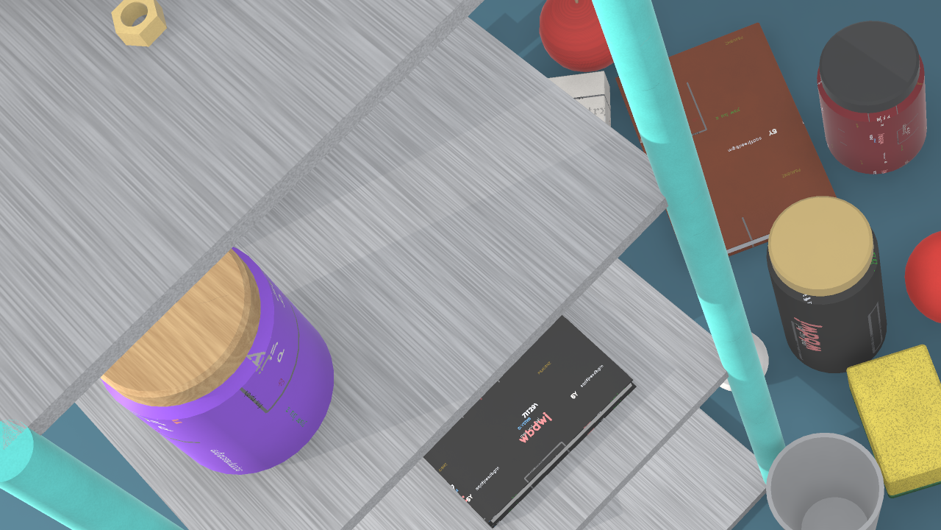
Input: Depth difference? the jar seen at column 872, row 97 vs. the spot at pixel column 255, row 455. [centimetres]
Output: The jar seen at column 872, row 97 is 41.5 cm farther back.
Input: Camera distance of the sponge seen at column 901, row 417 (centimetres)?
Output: 113.0 cm.
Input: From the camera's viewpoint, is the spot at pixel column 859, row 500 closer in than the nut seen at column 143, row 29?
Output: No.
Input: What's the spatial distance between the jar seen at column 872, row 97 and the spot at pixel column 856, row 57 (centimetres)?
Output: It comes to 3.4 cm.
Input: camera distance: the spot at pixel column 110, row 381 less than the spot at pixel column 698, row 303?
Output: Yes.
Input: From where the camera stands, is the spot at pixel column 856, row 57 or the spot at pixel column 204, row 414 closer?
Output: The spot at pixel column 204, row 414 is nearer.
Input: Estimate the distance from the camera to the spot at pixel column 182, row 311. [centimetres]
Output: It's about 69.2 cm away.
